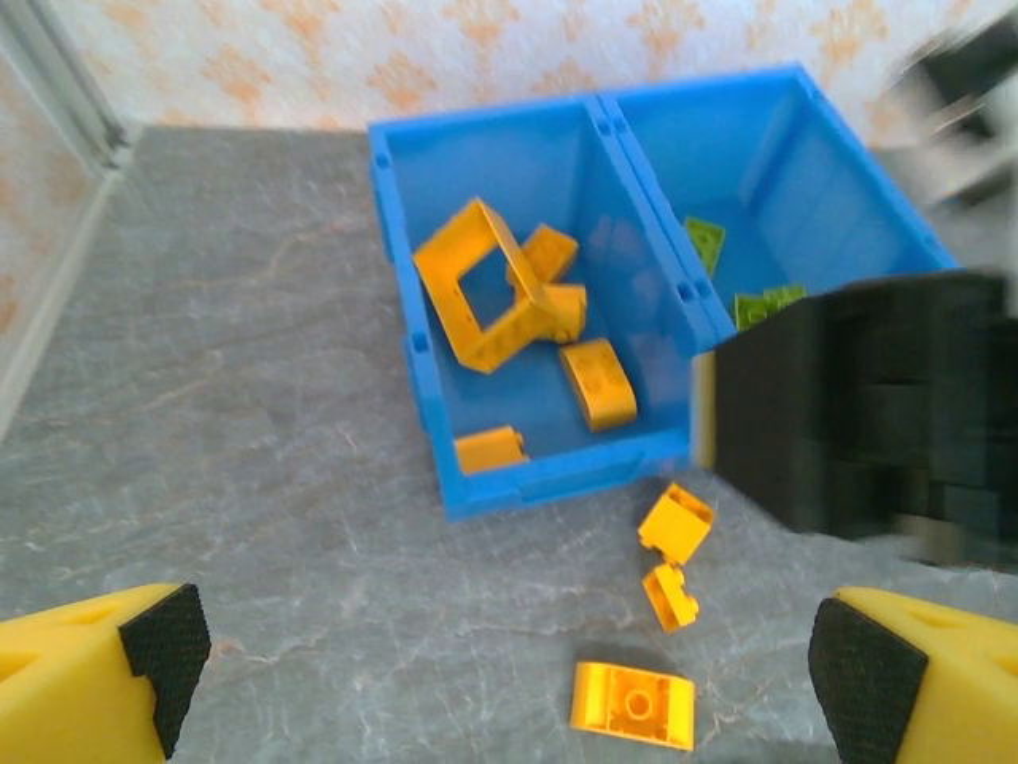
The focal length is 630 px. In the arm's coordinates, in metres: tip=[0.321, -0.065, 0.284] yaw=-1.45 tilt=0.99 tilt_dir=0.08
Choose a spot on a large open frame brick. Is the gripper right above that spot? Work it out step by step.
Large open frame brick: at (477, 287)
Going straight down, the gripper lands at: (482, 714)
Gap right in the image ≈ -0.009 m
Gap up in the image ≈ 0.283 m
Image right, in the arm's axes = (cos(yaw), sin(yaw)) = (cos(-1.45), sin(-1.45)) = (0.121, -0.993)
Image up, in the arm's axes = (-sin(yaw), cos(yaw)) = (0.993, 0.121)
Move = gap right * image right + gap up * image up = -0.009 * (0.121, -0.993) + 0.283 * (0.993, 0.121) = (0.280, 0.043) m
New position = tip + move = (0.321, -0.065) + (0.280, 0.043) = (0.601, -0.022) m
Length of the move = sqrt(0.280^2 + 0.043^2) = 0.283 m
Lined up (within 0.02 m)? 0.283 >= 0.02, so no
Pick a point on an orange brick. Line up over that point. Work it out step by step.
Orange brick: at (632, 705)
Going straight down, the gripper lands at: (482, 714)
Gap right in the image ≈ 0.076 m
Gap up in the image ≈ 0.004 m
Image right, in the arm's axes = (cos(yaw), sin(yaw)) = (cos(-1.45), sin(-1.45)) = (0.121, -0.993)
Image up, in the arm's axes = (-sin(yaw), cos(yaw)) = (0.993, 0.121)
Move = gap right * image right + gap up * image up = 0.076 * (0.121, -0.993) + 0.004 * (0.993, 0.121) = (0.013, -0.075) m
New position = tip + move = (0.321, -0.065) + (0.013, -0.075) = (0.334, -0.140) m
Length of the move = sqrt(0.013^2 + (-0.075)^2) = 0.076 m
Lined up to begin with (within 0.02 m)? 0.076 >= 0.02, so no
